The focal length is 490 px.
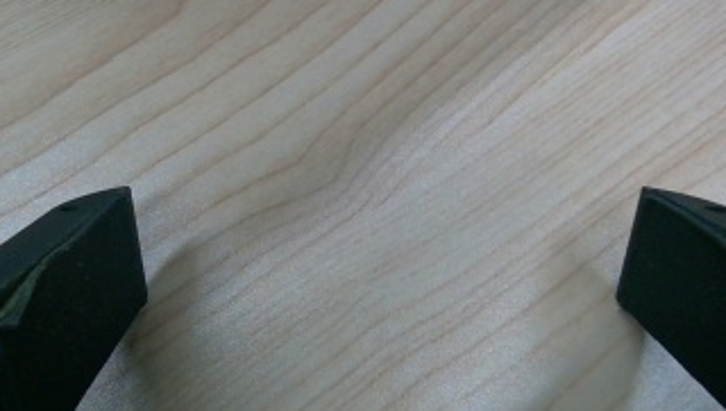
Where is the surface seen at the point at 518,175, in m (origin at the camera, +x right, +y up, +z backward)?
(0.025, 0.005, -0.080)

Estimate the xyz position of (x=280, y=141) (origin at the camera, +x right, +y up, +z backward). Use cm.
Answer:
(-1.4, 1.0, -8.1)

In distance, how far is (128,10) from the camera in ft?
0.298

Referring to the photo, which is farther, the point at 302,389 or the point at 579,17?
the point at 579,17

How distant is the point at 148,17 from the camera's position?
0.090m

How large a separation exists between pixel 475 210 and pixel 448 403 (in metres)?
0.029

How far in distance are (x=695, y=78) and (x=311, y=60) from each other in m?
0.068

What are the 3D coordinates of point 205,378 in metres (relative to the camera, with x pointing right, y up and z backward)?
(-0.021, -0.023, -0.065)

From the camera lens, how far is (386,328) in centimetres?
6.9

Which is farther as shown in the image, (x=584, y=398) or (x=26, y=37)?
(x=26, y=37)

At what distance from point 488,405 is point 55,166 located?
0.075 meters

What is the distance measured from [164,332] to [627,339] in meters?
0.065

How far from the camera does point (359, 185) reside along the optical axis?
0.256 ft

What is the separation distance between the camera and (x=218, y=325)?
68 millimetres

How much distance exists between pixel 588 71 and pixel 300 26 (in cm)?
5.3

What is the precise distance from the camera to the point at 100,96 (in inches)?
3.26

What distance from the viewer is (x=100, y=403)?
63 millimetres

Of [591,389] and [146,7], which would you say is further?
[146,7]

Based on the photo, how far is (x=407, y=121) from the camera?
0.273ft

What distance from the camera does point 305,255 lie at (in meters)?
0.073

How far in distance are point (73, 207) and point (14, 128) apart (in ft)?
0.108
